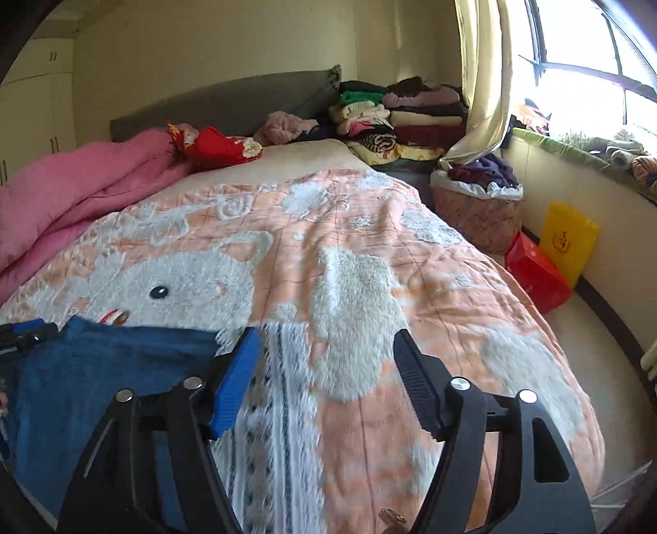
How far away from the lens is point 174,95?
1.497 metres

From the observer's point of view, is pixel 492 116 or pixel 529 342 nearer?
pixel 529 342

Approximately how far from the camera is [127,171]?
65.5 cm

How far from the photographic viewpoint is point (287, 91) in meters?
1.590

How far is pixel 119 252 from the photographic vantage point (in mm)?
339

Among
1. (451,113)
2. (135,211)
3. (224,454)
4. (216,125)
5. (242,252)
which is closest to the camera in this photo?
(224,454)

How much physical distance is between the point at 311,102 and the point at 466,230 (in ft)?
4.812

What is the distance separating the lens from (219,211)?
0.435 meters

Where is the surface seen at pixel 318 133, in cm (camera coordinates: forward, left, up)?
(148.2, 4.8, 89.8)

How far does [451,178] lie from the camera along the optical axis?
1.174 meters

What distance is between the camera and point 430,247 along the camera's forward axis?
0.946 feet

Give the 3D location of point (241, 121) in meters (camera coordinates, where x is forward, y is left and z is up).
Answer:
(1.631, 0.652, 1.153)

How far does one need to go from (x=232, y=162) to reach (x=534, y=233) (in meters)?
1.610

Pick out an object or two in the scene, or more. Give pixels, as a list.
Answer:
- lace hem (279, 411)

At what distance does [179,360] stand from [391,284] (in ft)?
0.647

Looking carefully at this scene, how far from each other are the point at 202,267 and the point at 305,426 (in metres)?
0.243

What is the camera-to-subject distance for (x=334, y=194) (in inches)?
19.33

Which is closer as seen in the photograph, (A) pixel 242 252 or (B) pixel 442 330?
(B) pixel 442 330
